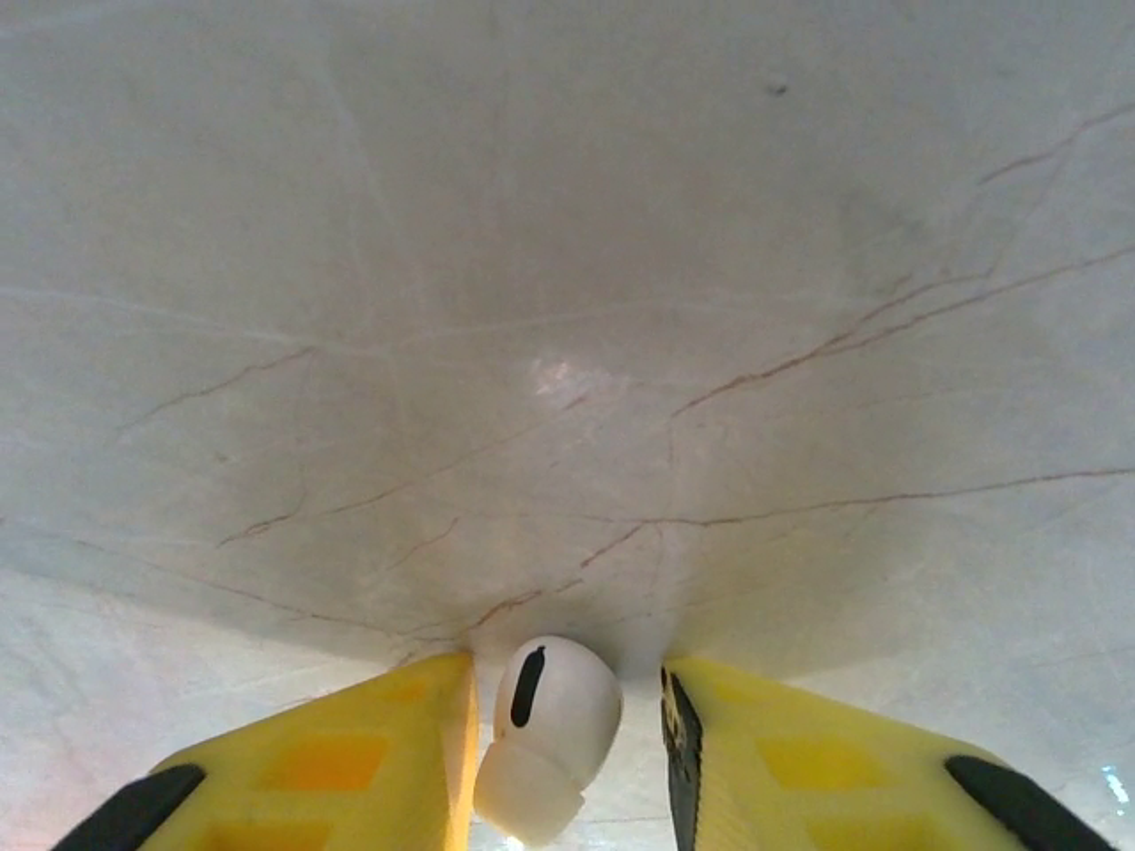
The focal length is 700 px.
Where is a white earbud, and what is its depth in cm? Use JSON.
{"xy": [557, 710], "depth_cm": 8.2}
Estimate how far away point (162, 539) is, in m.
0.078
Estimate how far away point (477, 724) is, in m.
0.093
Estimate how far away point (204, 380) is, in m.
0.062
